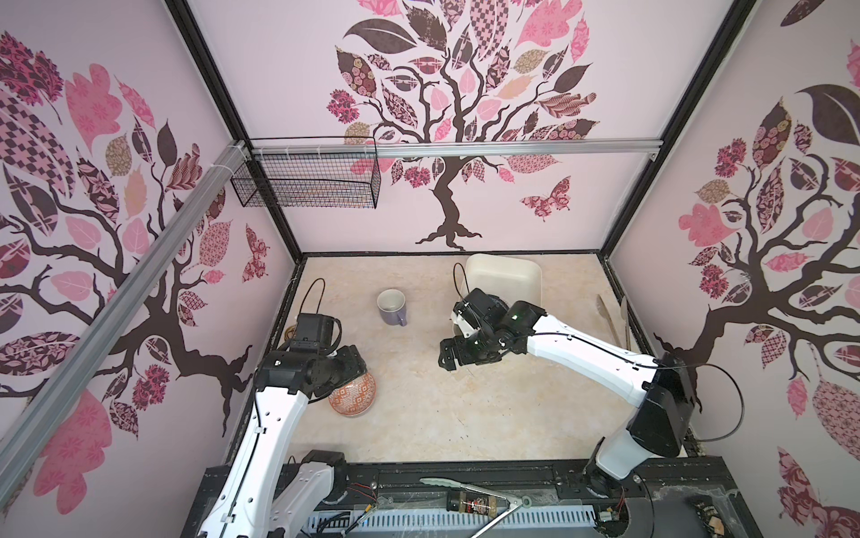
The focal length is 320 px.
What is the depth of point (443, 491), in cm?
74.8
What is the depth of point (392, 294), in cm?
100.6
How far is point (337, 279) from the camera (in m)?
1.16
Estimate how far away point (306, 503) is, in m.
0.53
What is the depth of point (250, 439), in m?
0.43
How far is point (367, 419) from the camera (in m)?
0.85
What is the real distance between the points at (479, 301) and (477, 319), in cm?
3.5
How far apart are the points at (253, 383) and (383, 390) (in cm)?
40.3
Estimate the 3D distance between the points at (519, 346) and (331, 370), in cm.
34.5
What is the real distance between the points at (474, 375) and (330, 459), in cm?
43.1
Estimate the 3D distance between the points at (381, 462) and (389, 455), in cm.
2.5
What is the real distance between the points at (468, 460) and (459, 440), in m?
0.05
